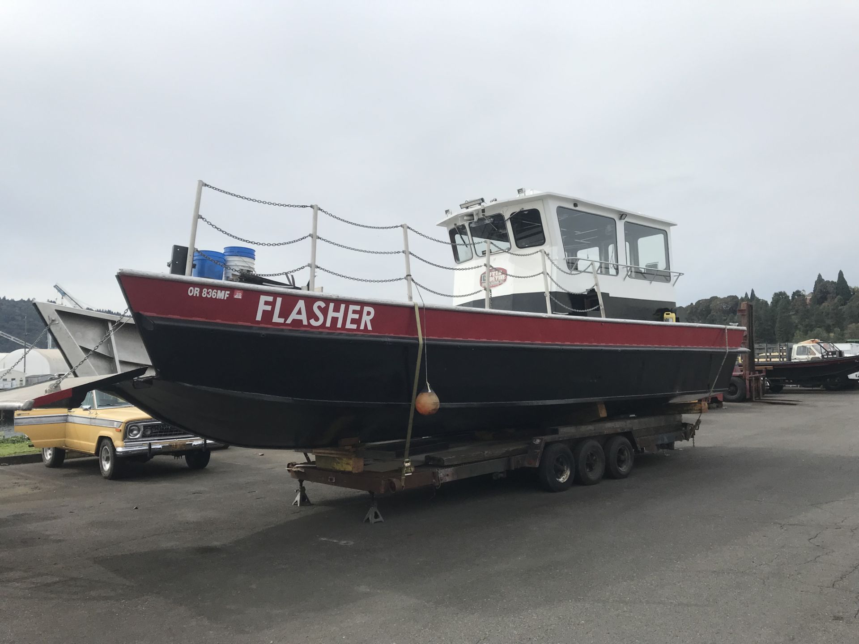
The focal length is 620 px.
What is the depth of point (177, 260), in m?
4.91
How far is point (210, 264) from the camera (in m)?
5.06
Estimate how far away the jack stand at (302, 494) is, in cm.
668.0
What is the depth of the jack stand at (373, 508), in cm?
591.8
